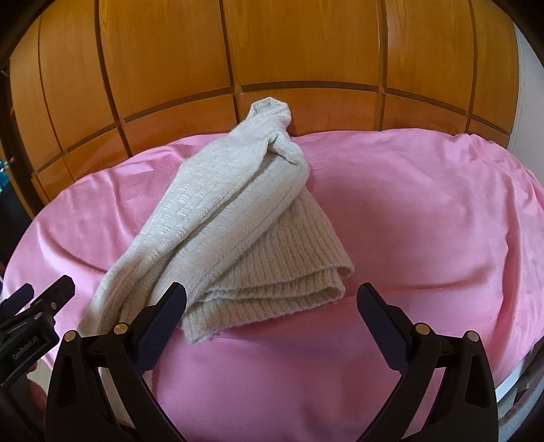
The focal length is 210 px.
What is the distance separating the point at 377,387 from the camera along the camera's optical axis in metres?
0.123

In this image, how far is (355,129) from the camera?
496 millimetres

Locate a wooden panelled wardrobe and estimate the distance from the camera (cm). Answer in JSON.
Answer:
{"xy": [272, 51], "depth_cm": 36.0}

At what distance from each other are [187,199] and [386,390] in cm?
31.2

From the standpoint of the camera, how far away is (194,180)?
0.302 meters

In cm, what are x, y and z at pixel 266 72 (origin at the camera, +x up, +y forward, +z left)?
(37.4, 40.1, 1.5)

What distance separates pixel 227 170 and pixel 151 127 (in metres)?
0.400

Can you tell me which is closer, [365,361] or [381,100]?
[365,361]

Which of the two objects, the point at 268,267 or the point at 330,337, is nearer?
the point at 330,337

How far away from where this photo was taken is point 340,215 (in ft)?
0.905

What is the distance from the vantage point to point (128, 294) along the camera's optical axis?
0.619 ft

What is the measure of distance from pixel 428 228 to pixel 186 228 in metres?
0.319

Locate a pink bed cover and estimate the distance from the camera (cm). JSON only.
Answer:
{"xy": [408, 221], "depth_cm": 25.4}

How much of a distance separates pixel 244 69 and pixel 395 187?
425 mm

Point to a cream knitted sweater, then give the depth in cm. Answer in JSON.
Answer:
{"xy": [237, 211], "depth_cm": 25.4}

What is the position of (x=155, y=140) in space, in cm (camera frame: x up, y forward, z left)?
(26.5, 52.5, 35.1)

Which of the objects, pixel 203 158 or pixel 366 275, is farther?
pixel 203 158

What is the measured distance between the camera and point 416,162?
35.9 centimetres

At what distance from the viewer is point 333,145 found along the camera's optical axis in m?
0.419

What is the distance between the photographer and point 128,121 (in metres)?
0.467
